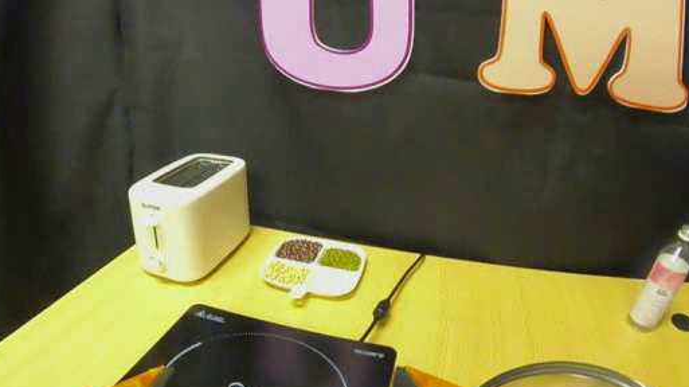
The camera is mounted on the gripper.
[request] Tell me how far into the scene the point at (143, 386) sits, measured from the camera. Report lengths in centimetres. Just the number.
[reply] 12.1
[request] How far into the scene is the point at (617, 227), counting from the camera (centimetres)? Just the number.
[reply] 61.5
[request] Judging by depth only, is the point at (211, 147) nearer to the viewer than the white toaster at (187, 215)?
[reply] no
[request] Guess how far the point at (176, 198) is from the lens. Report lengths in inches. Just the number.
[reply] 21.9
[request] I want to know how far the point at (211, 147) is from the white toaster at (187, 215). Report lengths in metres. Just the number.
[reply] 0.246
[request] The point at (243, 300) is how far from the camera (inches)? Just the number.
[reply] 22.9
